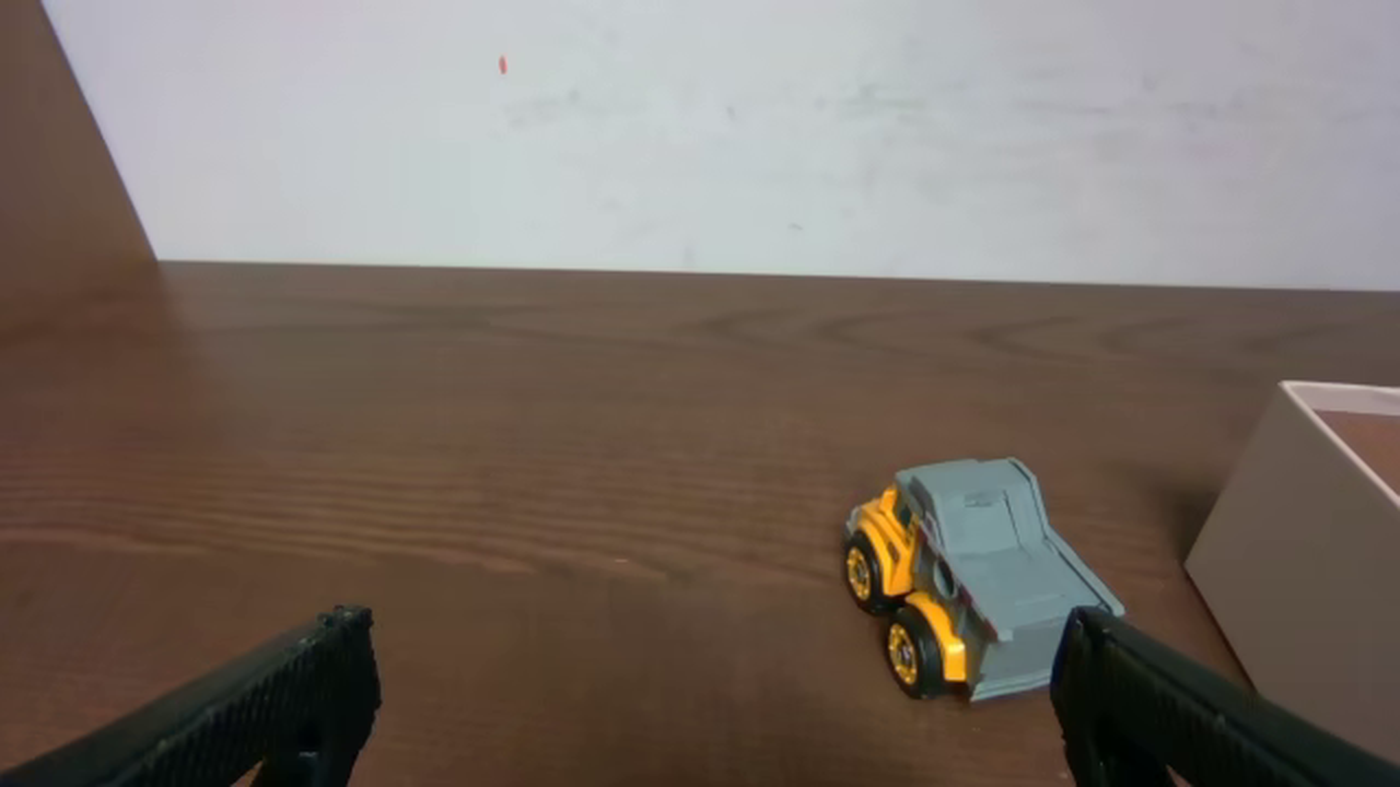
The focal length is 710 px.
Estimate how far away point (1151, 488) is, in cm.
37.5
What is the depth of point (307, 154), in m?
0.60
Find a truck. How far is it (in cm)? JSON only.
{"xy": [974, 582], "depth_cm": 24.1}
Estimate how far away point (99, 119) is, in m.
0.60
